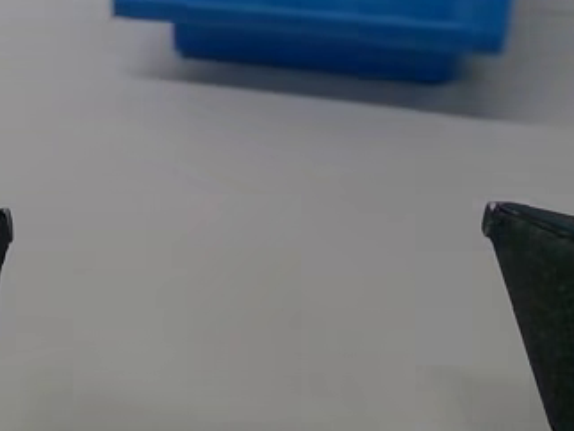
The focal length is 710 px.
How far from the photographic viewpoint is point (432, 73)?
0.240m

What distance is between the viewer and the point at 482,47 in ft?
0.702

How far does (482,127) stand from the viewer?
23.2 centimetres

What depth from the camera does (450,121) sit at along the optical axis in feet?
0.765

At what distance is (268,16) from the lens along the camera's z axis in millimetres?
221

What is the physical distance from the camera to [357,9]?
22.1cm

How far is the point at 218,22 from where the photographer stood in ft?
0.740

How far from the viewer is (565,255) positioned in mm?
89
